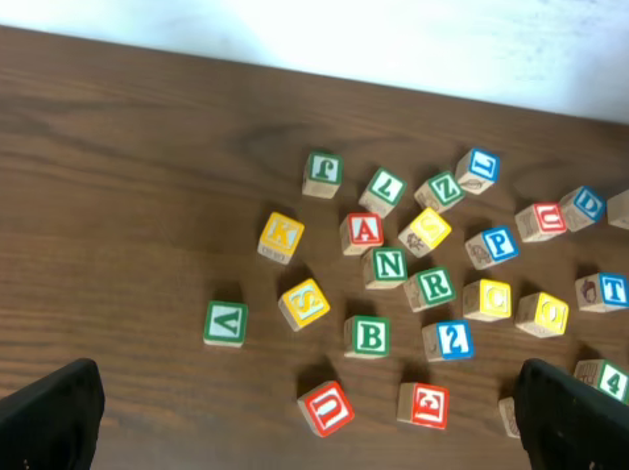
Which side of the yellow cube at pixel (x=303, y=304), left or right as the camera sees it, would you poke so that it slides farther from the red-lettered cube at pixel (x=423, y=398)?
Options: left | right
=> right
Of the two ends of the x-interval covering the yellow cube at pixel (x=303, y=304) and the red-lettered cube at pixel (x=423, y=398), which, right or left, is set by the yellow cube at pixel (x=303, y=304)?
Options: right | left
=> left
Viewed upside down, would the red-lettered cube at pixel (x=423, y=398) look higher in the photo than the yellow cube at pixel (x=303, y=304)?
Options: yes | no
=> yes
